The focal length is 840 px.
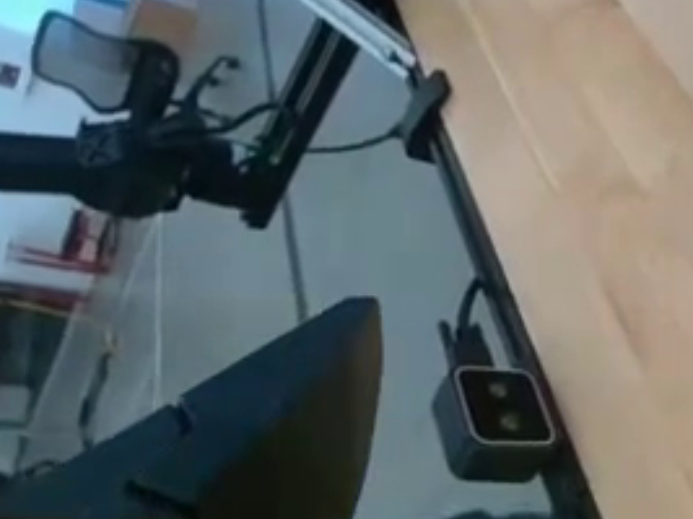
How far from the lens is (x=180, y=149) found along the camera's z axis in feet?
2.610

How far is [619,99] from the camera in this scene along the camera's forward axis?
0.394 m

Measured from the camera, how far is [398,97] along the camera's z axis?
657 millimetres

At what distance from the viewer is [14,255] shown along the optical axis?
5584 mm

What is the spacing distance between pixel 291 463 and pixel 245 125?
800mm

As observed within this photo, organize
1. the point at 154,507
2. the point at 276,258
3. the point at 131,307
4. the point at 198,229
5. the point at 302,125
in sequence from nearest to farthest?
1. the point at 154,507
2. the point at 302,125
3. the point at 276,258
4. the point at 198,229
5. the point at 131,307

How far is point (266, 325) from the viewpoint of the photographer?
3.338 metres

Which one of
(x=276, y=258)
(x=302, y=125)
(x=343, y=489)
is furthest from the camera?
(x=276, y=258)

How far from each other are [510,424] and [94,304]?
18.457 feet

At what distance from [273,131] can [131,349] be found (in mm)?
4673

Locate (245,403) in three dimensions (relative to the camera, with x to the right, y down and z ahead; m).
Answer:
(-0.008, 0.012, 0.079)

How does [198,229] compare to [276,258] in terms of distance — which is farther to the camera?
[198,229]

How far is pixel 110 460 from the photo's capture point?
71 mm

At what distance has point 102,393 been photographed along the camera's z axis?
18.706 feet

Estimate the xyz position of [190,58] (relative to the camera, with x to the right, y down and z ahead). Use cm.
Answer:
(-83.2, -112.2, 484.8)

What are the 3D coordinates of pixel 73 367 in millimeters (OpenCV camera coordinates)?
(-1626, 644, 5737)

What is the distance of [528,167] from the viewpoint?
0.460m

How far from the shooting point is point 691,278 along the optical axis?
0.332 meters

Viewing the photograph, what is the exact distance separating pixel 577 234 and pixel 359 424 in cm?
33.0

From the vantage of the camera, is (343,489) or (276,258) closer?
(343,489)

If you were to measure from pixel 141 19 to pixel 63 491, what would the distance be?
16.658ft

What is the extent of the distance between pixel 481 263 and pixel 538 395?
11.0cm
